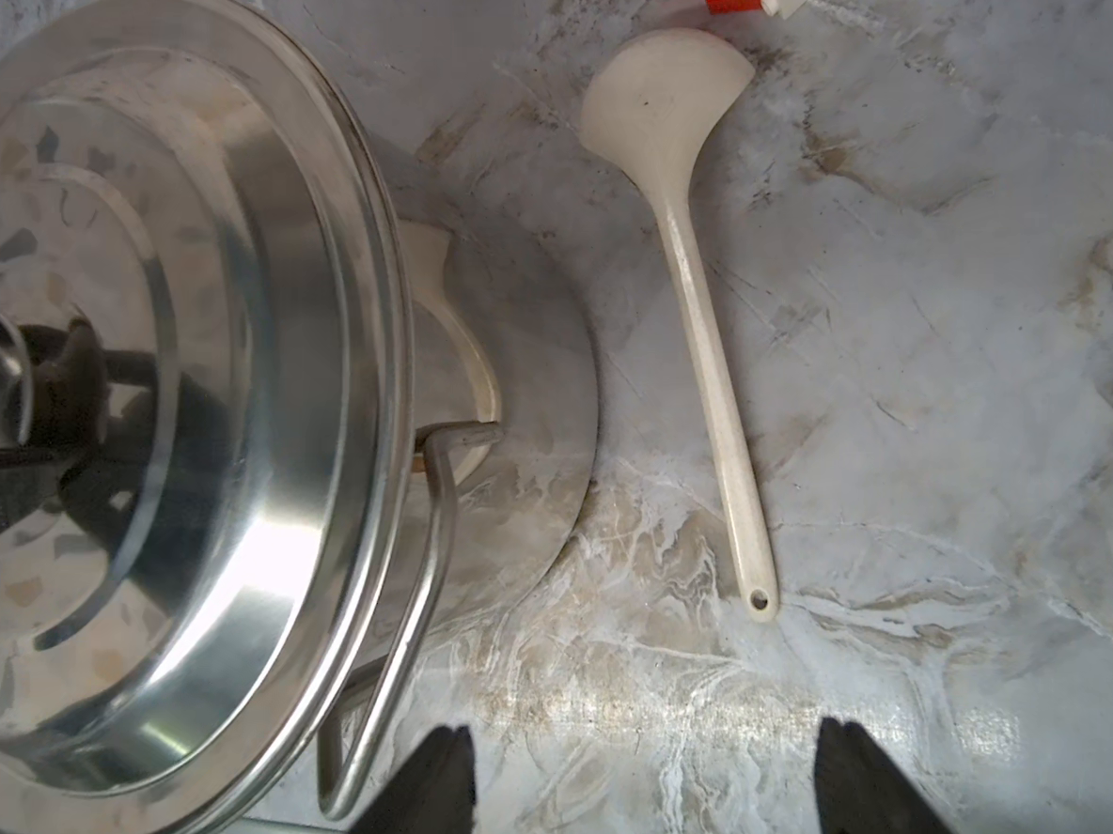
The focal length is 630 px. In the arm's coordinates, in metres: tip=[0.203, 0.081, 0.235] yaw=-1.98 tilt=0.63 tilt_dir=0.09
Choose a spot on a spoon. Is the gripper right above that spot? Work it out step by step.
Spoon: pixel (697, 304)
Where the gripper would land: (807, 549)
Gap right in the picture ≈ -0.047 m
Gap up in the picture ≈ 0.110 m
Picture right, in the arm's axes = (cos(yaw), sin(yaw)) = (cos(-1.98), sin(-1.98)) = (-0.398, -0.917)
Picture up, in the arm's axes = (-sin(yaw), cos(yaw)) = (0.917, -0.398)
Move = gap right · picture right + gap up · picture up = -0.047 · (-0.398, -0.917) + 0.110 · (0.917, -0.398) = (0.120, -0.001) m
New position = tip + move = (0.203, 0.081) + (0.120, -0.001) = (0.323, 0.080) m
Distance to move = √(0.120² + (-0.001)²) = 0.120 m
Lined up (within 0.02 m)? 0.120 ≥ 0.02, so no
